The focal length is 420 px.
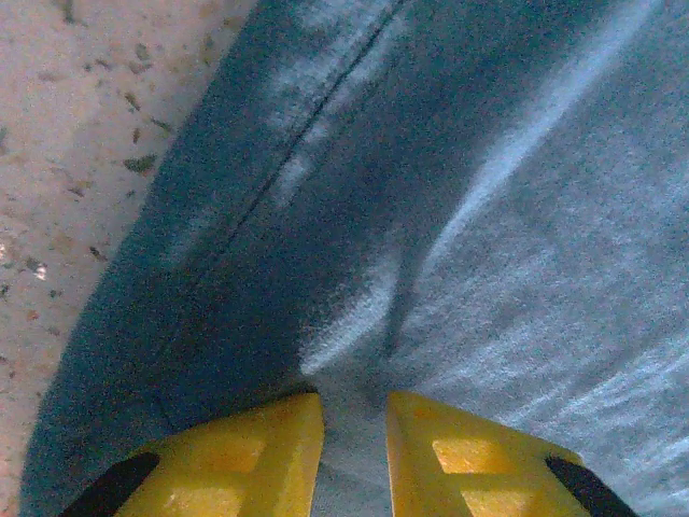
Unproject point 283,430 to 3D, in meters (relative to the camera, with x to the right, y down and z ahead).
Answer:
(-0.010, 0.029, 0.071)

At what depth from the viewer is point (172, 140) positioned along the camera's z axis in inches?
2.39

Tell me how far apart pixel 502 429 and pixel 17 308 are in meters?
0.08

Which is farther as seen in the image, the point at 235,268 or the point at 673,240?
the point at 673,240

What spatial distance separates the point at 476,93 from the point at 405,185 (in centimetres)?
1.9

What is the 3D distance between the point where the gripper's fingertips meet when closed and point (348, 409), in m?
0.001

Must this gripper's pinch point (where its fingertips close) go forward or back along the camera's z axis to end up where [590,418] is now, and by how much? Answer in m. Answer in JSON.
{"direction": "forward", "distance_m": 0.033}

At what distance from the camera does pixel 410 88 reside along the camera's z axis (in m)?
0.07

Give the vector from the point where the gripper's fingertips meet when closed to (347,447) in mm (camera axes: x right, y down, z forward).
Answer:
(-1, 11, 6)

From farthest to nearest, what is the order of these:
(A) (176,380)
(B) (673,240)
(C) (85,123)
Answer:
1. (B) (673,240)
2. (A) (176,380)
3. (C) (85,123)

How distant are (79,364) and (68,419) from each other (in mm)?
12

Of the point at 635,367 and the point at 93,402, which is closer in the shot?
the point at 93,402

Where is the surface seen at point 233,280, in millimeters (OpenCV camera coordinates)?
(-19, 4, 73)

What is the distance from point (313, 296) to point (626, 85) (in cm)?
7.3

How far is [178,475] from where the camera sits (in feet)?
0.19

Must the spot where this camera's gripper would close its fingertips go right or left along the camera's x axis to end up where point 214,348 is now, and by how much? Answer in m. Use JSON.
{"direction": "left", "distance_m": 0.025}

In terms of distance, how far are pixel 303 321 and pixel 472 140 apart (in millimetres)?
45

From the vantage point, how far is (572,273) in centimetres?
9.6

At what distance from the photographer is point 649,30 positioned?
7.7cm

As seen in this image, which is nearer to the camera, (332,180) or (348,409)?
(332,180)

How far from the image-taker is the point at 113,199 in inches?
2.42

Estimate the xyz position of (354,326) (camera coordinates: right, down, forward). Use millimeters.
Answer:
(2, 13, 82)

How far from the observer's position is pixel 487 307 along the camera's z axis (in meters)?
0.09

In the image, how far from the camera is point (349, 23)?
0.200 ft

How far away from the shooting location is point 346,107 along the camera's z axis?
0.07 m

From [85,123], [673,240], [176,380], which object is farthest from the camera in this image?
[673,240]

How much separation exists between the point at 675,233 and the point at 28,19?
13.1 centimetres
